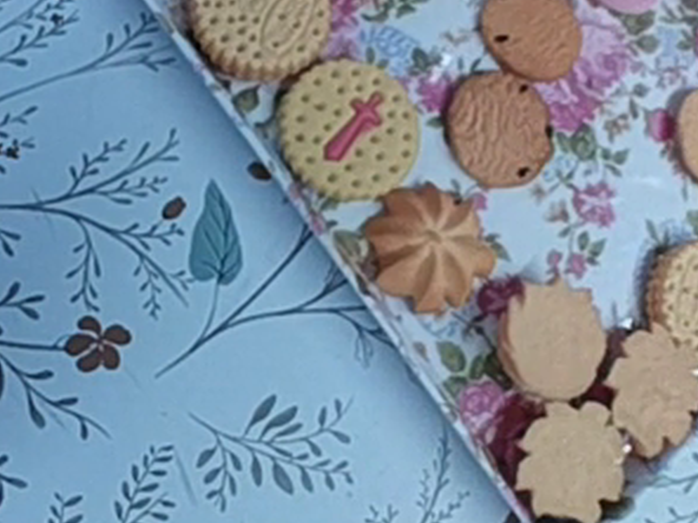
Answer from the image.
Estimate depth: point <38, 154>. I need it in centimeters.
The range from the camera to point <38, 154> is 24.0 cm.
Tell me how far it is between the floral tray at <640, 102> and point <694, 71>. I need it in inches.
Measured point to point, the floral tray at <640, 102> and point <694, 71> are 1.5 in apart.
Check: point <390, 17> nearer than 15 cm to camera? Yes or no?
no
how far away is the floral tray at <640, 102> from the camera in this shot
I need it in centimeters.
The camera is separated from the floral tray at <640, 102> by 30.6 cm.
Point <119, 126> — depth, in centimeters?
Point <119, 126> lies at roughly 24.9 cm from the camera.
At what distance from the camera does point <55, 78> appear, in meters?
Relative to the camera, point <55, 78> sits at a depth of 0.245 m.
